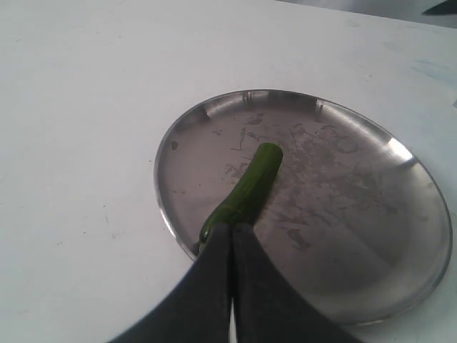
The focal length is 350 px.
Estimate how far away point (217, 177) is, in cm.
30.5
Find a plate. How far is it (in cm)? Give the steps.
Position in the image: (353, 226)
Edges: (165, 136), (448, 262)
Size in the image = √((448 − 165)² + (262 − 136)²) = 310 px
True size ≈ 25.4 cm
Distance = focal length × true size / size in the image = 350 × 25.4 / 310 = 28.7 cm
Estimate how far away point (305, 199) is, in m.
0.303
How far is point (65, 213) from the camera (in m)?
0.258
